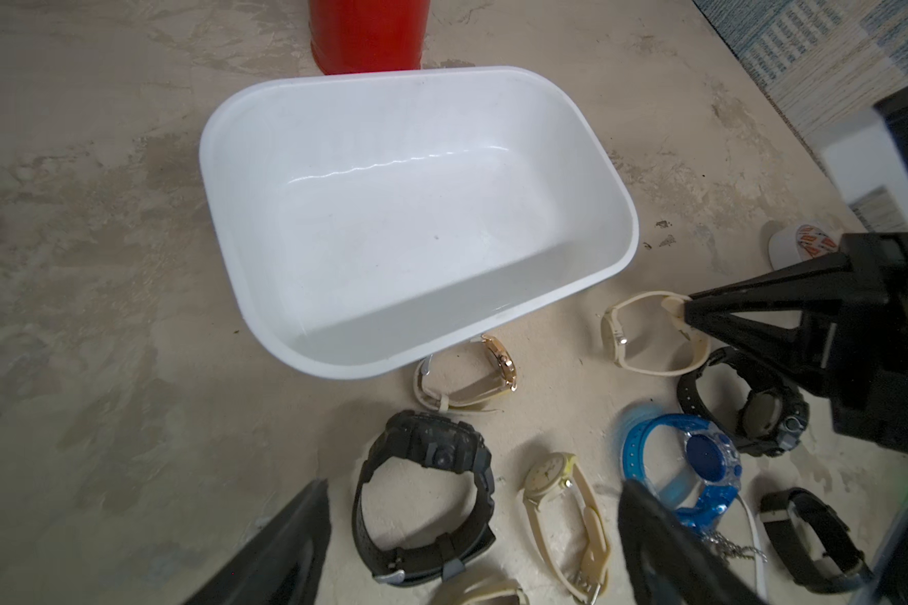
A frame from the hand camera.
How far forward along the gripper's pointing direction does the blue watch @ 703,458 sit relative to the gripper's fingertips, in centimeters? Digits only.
10.4
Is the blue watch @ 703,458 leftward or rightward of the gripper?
right
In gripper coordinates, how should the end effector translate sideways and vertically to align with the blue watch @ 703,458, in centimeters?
right by 15.9 and down by 11.3
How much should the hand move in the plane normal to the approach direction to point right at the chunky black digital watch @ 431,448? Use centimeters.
left by 2.1 and down by 4.3
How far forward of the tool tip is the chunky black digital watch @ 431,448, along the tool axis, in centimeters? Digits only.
5.2
